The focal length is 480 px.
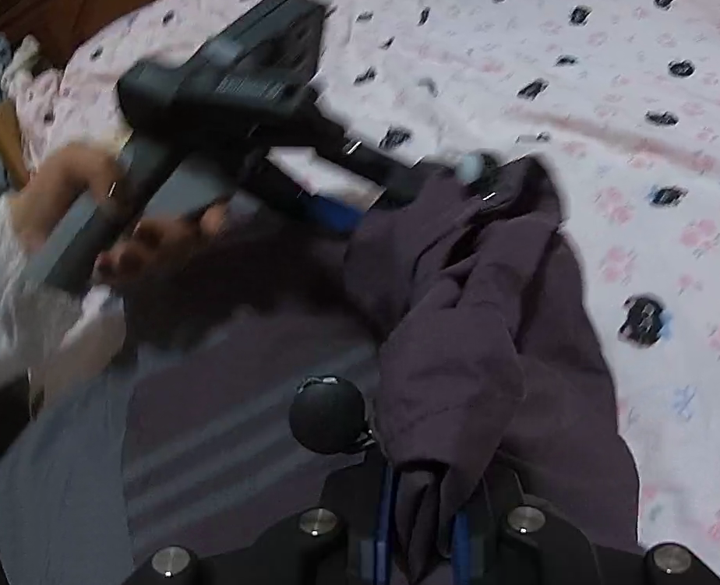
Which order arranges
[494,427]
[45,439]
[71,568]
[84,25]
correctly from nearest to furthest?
1. [494,427]
2. [71,568]
3. [45,439]
4. [84,25]

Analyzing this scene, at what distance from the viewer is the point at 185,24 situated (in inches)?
34.93

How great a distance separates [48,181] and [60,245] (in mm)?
43

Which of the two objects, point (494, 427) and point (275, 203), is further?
point (275, 203)

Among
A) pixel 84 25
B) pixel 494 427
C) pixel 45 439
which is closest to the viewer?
pixel 494 427

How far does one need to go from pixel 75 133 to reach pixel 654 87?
91.6cm

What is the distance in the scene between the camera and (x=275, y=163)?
27.9 cm

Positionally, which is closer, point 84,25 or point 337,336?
point 337,336

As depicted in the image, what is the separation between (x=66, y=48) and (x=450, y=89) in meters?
1.206

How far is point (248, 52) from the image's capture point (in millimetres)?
214

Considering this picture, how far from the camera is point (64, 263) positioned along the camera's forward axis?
0.217 metres

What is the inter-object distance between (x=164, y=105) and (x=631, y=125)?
353mm

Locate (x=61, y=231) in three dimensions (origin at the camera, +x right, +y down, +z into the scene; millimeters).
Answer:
(-159, -33, 218)

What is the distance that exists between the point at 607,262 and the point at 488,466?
216 mm

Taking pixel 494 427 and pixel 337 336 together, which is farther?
pixel 337 336

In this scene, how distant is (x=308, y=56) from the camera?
0.267 metres

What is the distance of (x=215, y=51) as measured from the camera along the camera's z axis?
213 mm

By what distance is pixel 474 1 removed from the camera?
0.621 metres

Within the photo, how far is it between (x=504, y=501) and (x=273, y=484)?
0.503 ft

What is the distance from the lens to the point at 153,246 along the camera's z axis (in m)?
0.235

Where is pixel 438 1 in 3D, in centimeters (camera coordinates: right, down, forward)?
(11.4, -47.5, 67.2)

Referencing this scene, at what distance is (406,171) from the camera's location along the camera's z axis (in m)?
0.211

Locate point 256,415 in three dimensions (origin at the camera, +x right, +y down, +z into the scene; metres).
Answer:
(-0.054, 0.063, 0.239)
